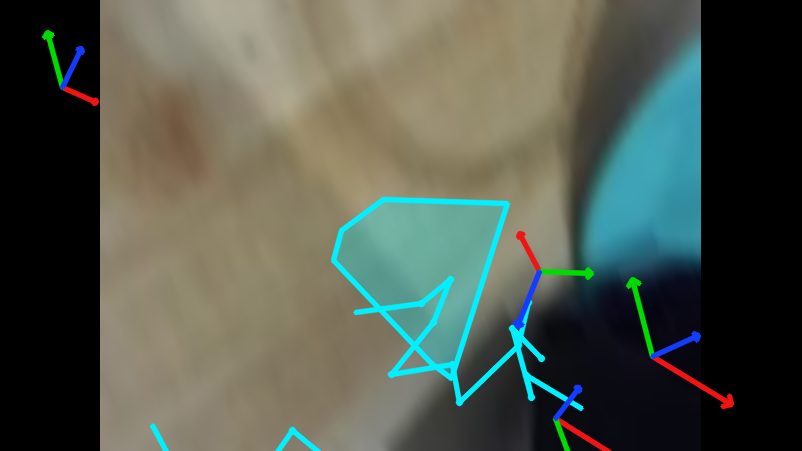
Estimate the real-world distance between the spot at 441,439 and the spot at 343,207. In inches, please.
2.2 in.
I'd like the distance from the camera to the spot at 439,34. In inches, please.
4.7 in.
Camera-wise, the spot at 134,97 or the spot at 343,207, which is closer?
The spot at 134,97.
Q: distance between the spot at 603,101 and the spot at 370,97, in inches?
3.2 in.
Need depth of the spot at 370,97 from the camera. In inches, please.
4.3 in.
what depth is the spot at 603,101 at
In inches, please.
6.8 in.
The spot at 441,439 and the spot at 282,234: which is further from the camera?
The spot at 441,439.
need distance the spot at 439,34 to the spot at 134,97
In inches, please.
2.1 in.
